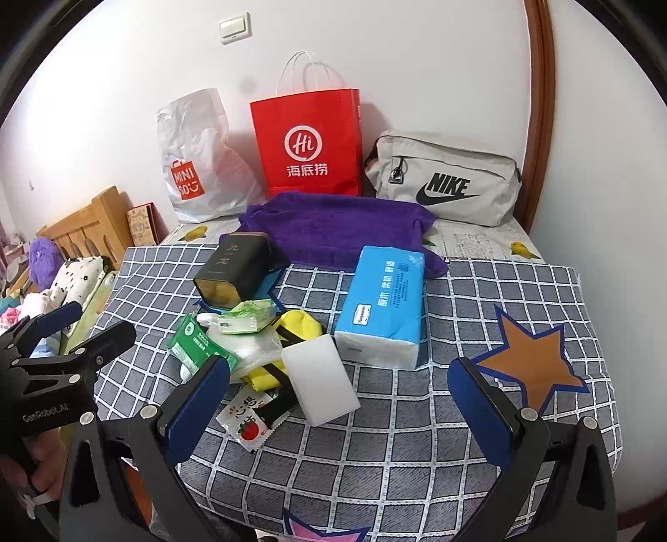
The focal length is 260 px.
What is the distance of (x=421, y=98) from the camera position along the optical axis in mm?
492

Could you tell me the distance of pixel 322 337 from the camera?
252 millimetres

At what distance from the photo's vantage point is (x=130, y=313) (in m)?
0.362

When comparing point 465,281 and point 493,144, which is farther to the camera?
point 493,144

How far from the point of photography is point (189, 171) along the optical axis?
467 mm

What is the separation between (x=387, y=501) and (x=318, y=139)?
601 mm

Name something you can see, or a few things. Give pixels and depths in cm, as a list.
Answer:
- white sponge block [319, 375]: 23.2 cm
- purple towel [338, 229]: 49.5 cm
- yellow pouch [298, 327]: 29.9 cm
- grey checked cloth [480, 300]: 33.8 cm
- blue tissue pack [384, 304]: 27.2 cm

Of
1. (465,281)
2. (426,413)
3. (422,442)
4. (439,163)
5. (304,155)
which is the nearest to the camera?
(422,442)

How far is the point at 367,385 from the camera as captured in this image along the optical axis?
0.261 m

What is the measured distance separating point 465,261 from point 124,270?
73.4cm

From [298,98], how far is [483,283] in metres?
0.500

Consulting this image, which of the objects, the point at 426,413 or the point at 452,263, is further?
the point at 452,263

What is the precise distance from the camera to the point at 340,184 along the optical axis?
21.80 inches

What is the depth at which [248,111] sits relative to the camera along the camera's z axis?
21.71 inches

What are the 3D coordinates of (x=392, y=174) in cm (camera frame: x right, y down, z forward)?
(11.7, -23.5, 51.2)

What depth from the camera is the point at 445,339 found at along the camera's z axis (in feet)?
0.973

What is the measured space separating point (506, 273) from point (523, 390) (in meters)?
0.210

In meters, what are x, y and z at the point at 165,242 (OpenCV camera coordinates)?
(-0.447, -0.108, 0.548)
